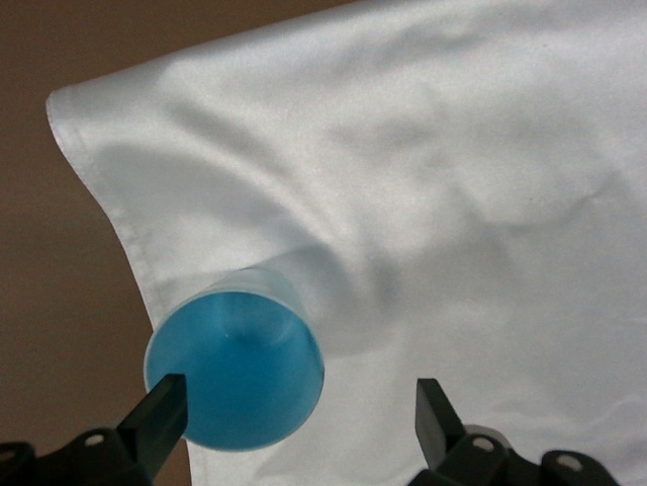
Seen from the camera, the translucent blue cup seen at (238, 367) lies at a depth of 228 mm.
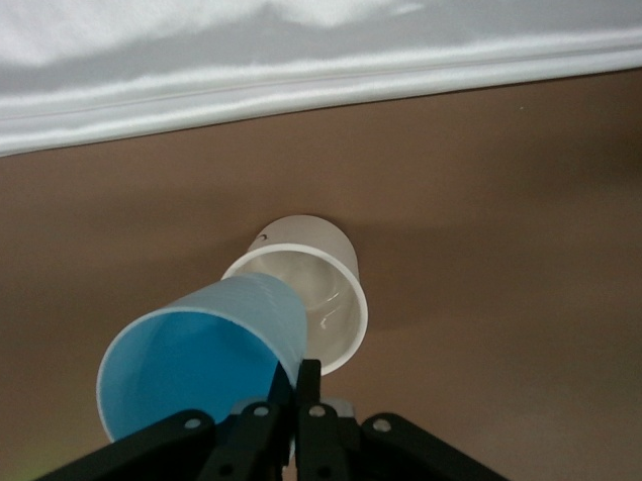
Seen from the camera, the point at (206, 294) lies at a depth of 155 mm.
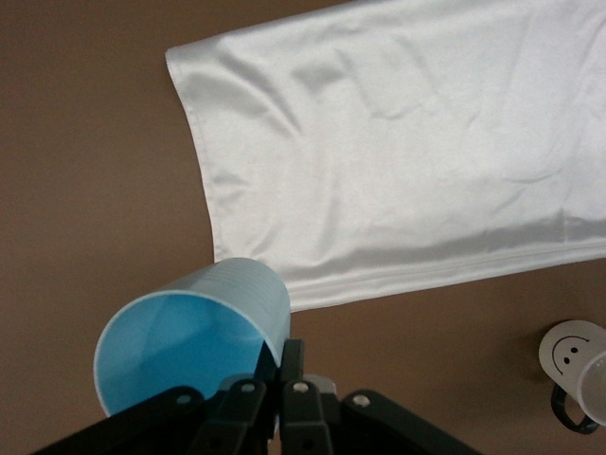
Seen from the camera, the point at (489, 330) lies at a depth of 471 mm.
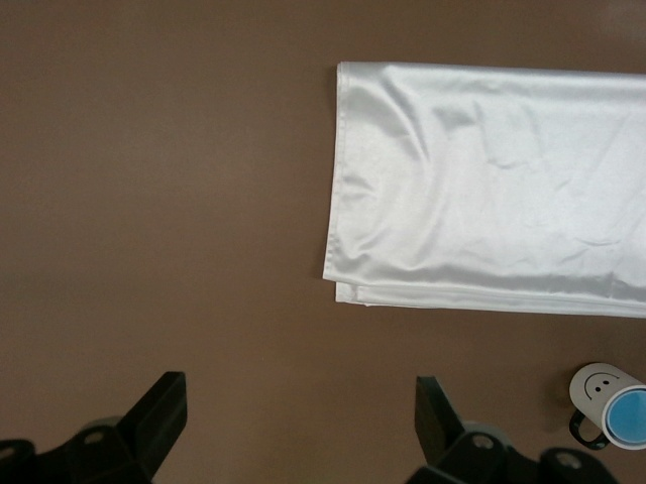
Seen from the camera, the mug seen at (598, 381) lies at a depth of 566 mm.
